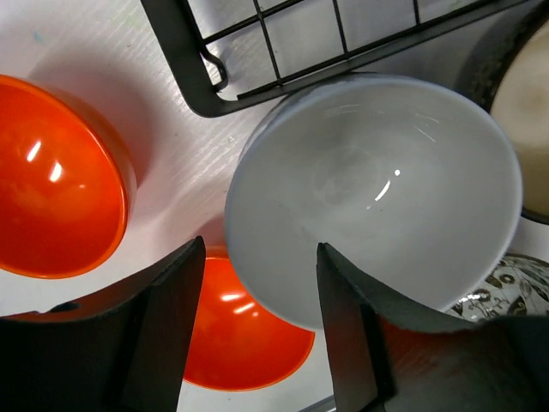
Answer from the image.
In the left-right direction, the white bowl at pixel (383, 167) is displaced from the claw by 0.066 m to the right.
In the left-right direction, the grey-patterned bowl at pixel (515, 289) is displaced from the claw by 0.172 m to the right.
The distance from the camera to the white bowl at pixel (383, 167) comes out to 0.186 m.
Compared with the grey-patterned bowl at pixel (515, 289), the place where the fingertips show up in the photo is higher.
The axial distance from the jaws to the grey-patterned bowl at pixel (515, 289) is 0.022 m.
